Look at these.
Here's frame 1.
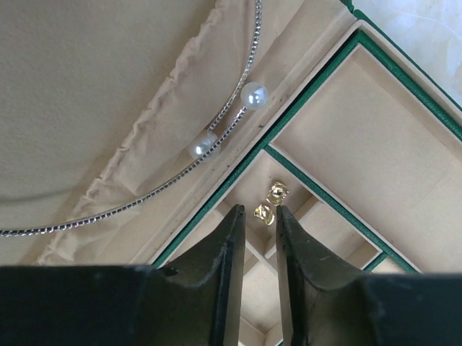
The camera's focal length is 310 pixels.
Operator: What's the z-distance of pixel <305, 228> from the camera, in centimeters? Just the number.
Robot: 17.2
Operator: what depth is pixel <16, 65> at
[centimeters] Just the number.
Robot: 6.9
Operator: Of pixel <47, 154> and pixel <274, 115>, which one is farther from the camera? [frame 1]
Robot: pixel <274, 115>
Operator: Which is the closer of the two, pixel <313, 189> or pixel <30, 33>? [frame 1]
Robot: pixel <30, 33>
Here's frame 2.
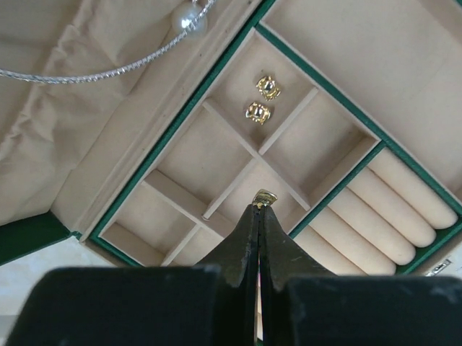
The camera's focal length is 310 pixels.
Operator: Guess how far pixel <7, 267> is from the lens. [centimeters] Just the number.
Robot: 27.7
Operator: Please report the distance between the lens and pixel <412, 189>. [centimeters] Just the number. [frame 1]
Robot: 16.3
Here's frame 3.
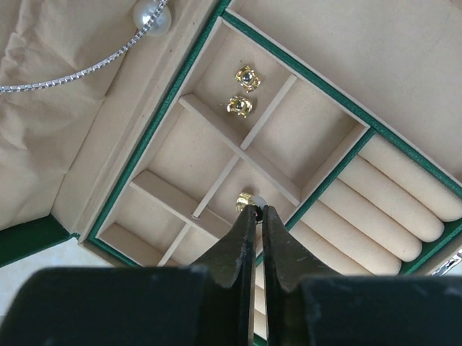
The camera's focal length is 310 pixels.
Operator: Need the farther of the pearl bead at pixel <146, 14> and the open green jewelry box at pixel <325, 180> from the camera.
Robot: open green jewelry box
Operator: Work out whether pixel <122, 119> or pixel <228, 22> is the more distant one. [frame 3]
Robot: pixel <122, 119>
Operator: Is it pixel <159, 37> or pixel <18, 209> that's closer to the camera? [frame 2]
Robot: pixel <159, 37>
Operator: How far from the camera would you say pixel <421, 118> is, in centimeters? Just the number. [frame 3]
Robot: 14.6
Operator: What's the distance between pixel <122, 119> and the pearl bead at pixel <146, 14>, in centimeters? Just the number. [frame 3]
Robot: 5.2
